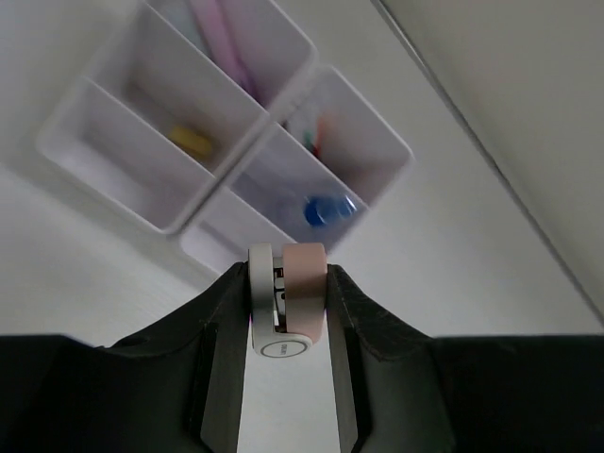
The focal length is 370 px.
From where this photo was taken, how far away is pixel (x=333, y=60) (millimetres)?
406 mm

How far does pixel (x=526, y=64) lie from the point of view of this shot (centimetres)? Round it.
42 cm

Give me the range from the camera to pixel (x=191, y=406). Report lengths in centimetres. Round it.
7 cm

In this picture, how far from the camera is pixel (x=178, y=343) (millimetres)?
71 mm

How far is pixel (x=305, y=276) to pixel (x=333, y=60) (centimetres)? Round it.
34 cm

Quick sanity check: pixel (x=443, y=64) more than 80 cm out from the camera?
nope

